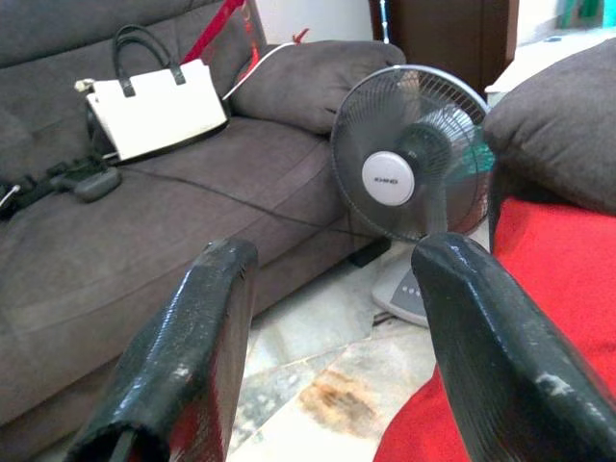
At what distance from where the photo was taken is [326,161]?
85.4cm

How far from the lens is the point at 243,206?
0.79m

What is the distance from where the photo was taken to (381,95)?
0.69 meters

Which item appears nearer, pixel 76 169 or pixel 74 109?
pixel 76 169

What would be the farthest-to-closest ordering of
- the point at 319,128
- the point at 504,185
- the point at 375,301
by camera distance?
the point at 375,301
the point at 319,128
the point at 504,185

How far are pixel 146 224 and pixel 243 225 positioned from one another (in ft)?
0.60

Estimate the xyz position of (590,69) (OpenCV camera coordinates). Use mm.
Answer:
(325, -181, 447)

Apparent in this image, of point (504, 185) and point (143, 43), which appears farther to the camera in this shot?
point (143, 43)

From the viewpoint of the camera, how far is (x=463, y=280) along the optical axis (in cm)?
7.5

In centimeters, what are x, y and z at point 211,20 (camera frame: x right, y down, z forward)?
(-28.6, -60.8, 114.7)

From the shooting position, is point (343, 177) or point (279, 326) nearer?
point (343, 177)

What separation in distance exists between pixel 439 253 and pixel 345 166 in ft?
2.28

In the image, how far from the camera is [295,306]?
1.03 metres

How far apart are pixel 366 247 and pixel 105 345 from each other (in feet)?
2.20

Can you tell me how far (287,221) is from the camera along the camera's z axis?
0.84 meters

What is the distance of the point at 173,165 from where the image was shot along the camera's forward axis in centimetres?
84.8

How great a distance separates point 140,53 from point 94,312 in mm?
731

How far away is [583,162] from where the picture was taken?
40.3cm

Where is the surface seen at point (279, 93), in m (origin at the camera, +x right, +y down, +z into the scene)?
(-0.070, -0.324, 0.947)

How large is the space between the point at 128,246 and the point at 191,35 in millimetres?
710

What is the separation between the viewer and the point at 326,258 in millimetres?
975

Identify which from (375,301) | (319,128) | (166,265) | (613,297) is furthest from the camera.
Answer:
(375,301)

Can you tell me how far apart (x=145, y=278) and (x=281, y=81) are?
563 mm
